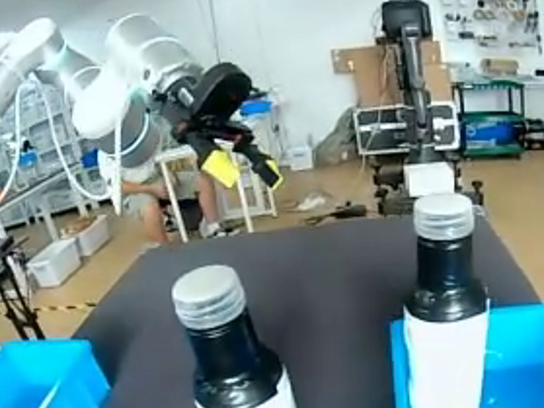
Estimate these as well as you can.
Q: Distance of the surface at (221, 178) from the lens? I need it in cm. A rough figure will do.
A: That's 46 centimetres.
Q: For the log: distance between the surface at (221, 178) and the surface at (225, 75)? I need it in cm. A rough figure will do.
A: 14 centimetres or so.
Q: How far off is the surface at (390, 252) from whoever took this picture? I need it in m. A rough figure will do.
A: It's about 0.62 metres away.
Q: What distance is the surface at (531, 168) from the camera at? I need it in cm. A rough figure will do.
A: Its depth is about 303 centimetres.
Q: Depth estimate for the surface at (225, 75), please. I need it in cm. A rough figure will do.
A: I'd say 50 centimetres.
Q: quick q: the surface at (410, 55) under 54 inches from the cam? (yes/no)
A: No
